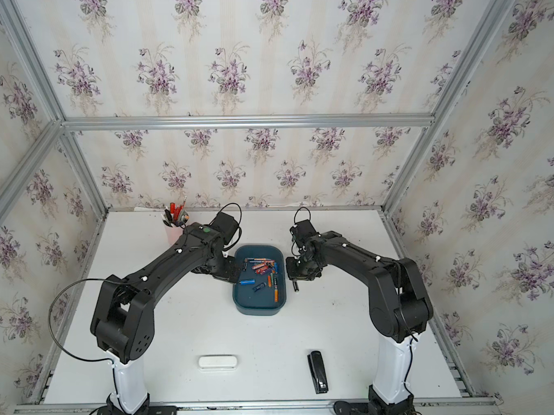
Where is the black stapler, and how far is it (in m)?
(317, 367), 0.807 m
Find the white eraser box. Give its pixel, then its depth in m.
(212, 362), 0.809 m
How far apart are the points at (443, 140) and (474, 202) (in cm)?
23.7
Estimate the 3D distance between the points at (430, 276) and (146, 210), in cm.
109.8
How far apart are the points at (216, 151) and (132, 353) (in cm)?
77.9
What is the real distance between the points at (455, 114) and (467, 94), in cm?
6.0
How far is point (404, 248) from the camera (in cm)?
117.0
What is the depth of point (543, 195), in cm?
68.5
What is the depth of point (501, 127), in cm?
77.7
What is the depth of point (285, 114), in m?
0.983
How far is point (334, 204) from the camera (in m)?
1.261
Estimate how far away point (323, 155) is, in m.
1.102
